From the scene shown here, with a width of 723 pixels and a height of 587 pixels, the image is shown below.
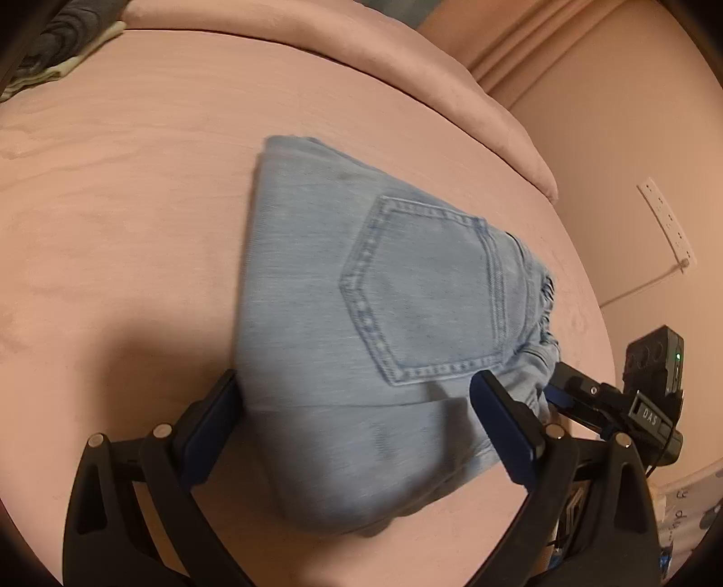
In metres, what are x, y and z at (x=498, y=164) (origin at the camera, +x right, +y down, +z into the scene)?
(0.286, -0.279, 0.486)

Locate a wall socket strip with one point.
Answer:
(669, 226)

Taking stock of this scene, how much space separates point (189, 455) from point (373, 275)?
0.10 meters

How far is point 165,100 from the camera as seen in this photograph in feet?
0.42

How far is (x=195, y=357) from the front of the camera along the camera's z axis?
9.1cm

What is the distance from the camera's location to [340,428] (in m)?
0.10

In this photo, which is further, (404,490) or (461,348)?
(461,348)

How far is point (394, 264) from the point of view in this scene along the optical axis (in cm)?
13.7

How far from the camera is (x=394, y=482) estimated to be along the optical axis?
9.4 centimetres

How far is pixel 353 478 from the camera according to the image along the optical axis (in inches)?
3.47

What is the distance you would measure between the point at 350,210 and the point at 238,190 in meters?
0.06

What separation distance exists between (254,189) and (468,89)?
1.760 feet

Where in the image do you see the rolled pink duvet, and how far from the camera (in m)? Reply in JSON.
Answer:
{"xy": [362, 63], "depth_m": 0.327}

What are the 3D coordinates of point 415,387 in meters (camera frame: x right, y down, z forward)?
(0.025, 0.040, 0.119)

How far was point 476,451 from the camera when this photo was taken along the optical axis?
0.11 metres

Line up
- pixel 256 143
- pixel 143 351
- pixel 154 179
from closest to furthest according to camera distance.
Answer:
pixel 143 351 → pixel 154 179 → pixel 256 143

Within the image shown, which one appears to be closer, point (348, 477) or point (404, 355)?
point (348, 477)

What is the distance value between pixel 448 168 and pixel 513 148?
39.2 centimetres

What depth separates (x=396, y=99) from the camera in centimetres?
34.5
